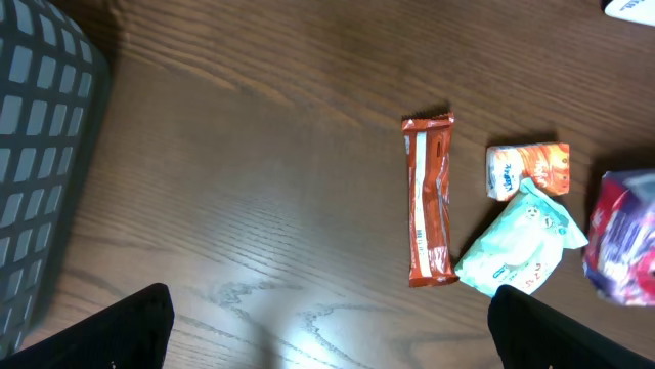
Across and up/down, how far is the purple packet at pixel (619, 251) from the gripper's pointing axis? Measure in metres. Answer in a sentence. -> Aligning the claw with the purple packet at pixel (619, 251) in gripper coordinates takes 0.273 m to the right and 0.120 m down.
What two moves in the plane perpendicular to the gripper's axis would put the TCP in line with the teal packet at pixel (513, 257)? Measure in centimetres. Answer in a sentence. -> The in-plane displacement from the gripper axis to the teal packet at pixel (513, 257) amounts to 18.2 cm to the right and 13.6 cm down.
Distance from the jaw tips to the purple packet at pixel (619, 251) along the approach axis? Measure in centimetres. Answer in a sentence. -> In the pointing direction, the distance still to close between the jaws and the purple packet at pixel (619, 251) is 18.0 cm.
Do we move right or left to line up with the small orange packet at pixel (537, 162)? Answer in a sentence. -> Relative to my fingers, the small orange packet at pixel (537, 162) is on my right.
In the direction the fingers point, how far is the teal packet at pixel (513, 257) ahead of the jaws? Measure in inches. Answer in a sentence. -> Projected onto the approach axis, the distance from the fingertips to the teal packet at pixel (513, 257) comes to 7.6 in.
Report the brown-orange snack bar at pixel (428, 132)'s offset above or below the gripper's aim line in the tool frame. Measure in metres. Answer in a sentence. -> The TCP, moving up or down in the gripper's own frame to center on the brown-orange snack bar at pixel (428, 132), needs to go 0.028 m down.
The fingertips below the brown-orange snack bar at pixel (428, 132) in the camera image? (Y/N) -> Y.
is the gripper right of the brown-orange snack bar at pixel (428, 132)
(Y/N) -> N
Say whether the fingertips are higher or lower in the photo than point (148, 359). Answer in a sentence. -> In the photo, the fingertips appear higher than point (148, 359).
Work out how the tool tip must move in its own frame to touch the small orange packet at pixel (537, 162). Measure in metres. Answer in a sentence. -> The TCP reaches the small orange packet at pixel (537, 162) after a tool-frame translation of 0.206 m to the right, 0.051 m down and 0.233 m forward.
